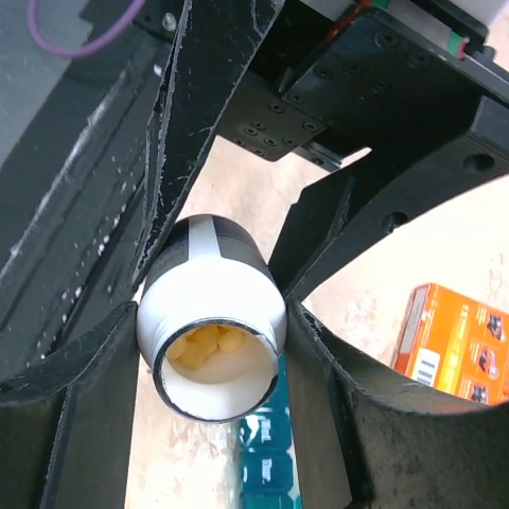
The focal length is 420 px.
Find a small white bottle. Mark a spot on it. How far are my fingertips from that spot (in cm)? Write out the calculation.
Where the fingertips would meet: at (213, 311), depth ≈ 14.9 cm
Small white bottle: at (212, 296), depth ≈ 11.8 cm
Forward = object depth − fingertip depth = 11.8 − 14.9 = -3.1 cm
Right of the fingertips ≈ 0.0 cm
Down from the fingertips ≈ -0.8 cm
Total distance = √(forward² + right² + down²) = √((-3.1)² + 0.0² + (-0.8)²) = 3.2 cm
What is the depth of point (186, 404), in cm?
11.4
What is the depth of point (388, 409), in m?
0.056
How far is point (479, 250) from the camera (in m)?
0.392
